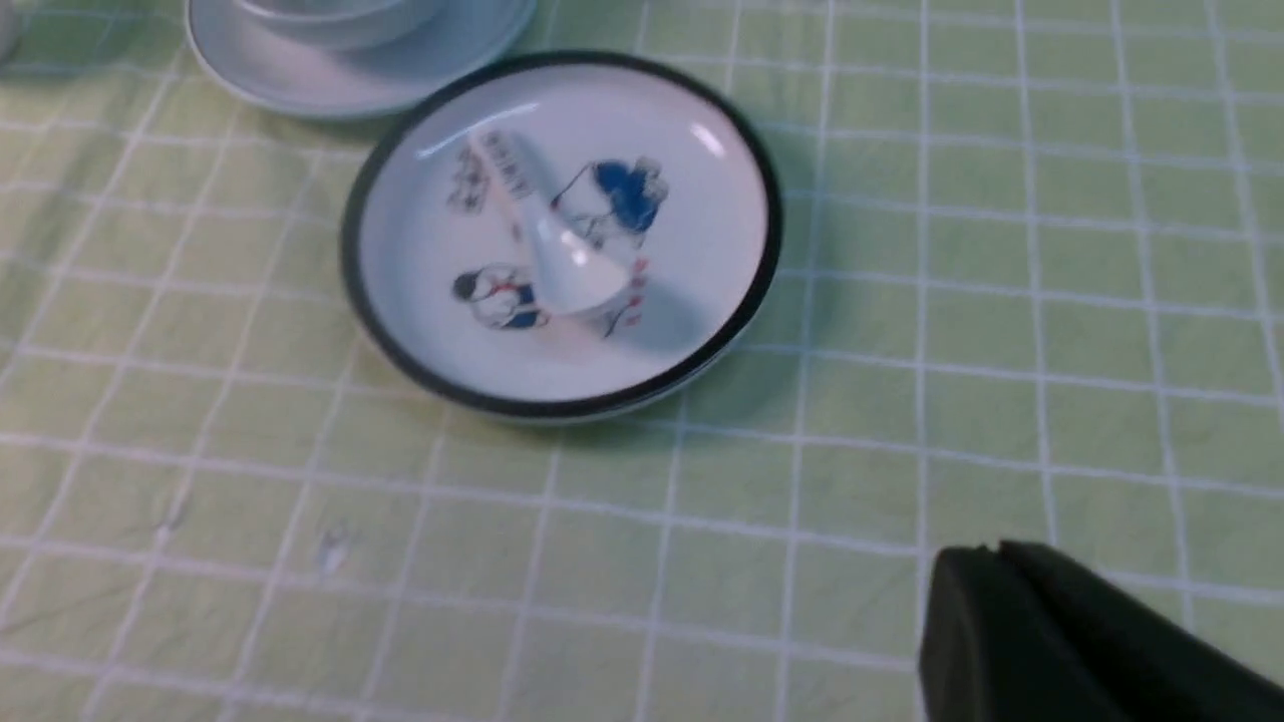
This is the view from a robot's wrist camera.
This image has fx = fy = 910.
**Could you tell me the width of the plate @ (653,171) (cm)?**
about 18.6 cm

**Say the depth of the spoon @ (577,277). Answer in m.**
about 0.372 m

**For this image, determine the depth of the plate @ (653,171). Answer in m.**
about 0.417 m

